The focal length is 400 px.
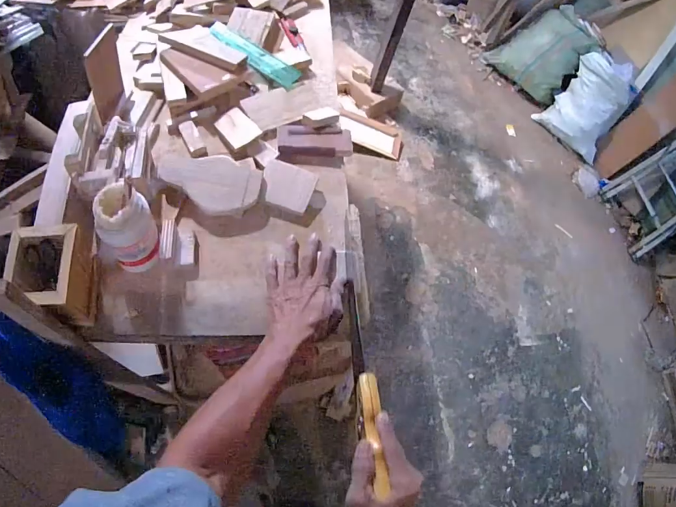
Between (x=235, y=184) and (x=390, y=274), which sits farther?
(x=390, y=274)

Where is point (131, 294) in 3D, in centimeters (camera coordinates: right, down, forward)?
(-30.2, 5.8, 52.5)

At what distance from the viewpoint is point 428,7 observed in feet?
8.519

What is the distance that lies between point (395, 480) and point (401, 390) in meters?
1.121

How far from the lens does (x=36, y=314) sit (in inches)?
14.88

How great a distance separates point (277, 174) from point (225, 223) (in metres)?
0.111

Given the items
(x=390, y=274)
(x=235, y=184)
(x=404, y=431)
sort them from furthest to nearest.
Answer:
1. (x=390, y=274)
2. (x=404, y=431)
3. (x=235, y=184)

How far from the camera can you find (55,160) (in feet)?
1.600

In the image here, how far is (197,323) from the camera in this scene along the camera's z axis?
52.0 cm

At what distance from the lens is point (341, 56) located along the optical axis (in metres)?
1.907

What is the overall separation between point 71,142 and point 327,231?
1.431 feet

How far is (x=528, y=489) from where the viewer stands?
1.295 m

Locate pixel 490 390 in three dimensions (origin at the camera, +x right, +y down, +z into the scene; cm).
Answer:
(60.9, 55.6, 146.8)

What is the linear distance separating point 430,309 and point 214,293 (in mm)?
1217

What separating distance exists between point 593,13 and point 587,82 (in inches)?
23.73

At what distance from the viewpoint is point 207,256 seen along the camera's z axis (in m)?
0.579

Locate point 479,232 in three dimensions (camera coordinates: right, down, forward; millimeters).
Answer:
(667, -101, 1806)

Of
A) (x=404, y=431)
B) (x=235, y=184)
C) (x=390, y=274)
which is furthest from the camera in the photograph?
(x=390, y=274)

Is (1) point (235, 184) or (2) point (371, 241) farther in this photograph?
(2) point (371, 241)

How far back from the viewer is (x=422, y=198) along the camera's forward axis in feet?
5.956

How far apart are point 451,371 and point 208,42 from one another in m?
1.386

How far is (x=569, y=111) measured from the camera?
1951mm
